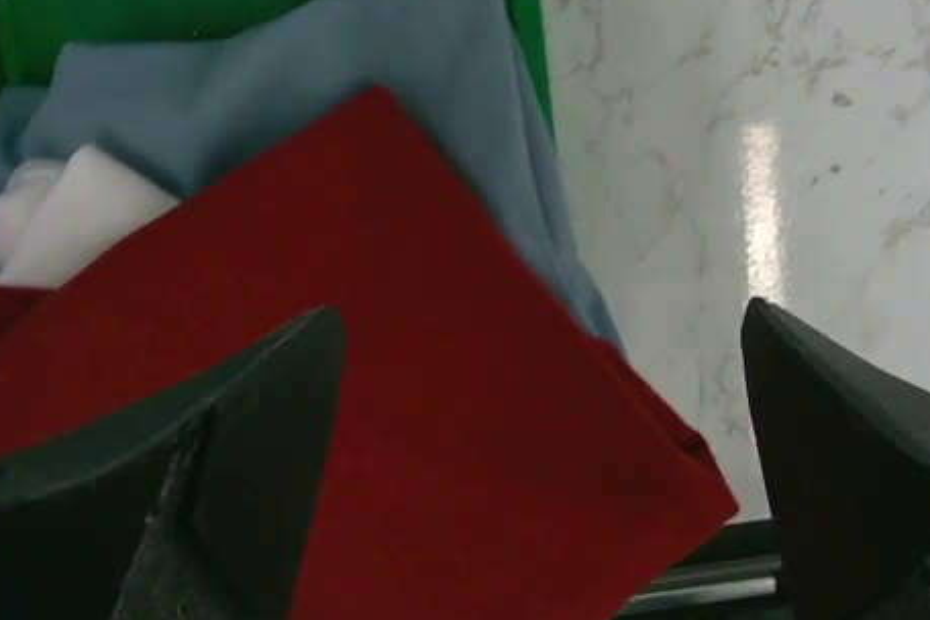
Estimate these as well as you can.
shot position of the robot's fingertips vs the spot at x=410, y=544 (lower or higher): higher
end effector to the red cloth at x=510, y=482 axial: 1.6 centimeters
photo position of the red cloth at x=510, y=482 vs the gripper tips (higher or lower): lower
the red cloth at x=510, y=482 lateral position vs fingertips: left 1.0 centimeters
